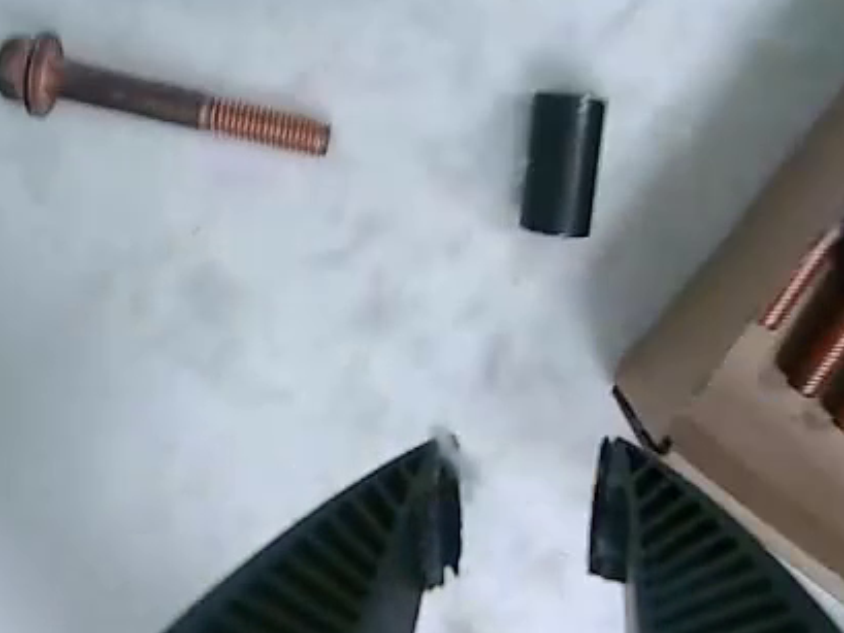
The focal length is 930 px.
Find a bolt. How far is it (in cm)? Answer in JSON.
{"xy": [166, 102], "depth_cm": 21.0}
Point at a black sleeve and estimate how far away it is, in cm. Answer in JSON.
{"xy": [560, 163], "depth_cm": 21.4}
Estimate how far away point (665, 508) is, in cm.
11.6
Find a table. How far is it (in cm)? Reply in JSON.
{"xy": [145, 357], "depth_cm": 23.2}
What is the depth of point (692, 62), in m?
0.22
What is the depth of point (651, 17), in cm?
21.9
